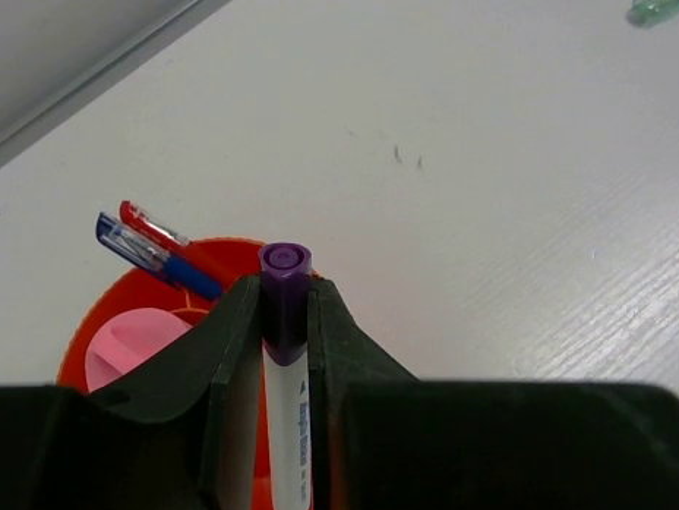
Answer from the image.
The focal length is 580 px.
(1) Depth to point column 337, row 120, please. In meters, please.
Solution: About 0.406 m.
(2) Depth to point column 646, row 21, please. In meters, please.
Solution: About 0.388 m.
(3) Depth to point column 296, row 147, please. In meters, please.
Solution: About 0.405 m.
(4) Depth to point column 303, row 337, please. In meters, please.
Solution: About 0.142 m.
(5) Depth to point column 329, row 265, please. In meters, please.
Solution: About 0.366 m.
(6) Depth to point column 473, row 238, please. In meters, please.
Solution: About 0.356 m.
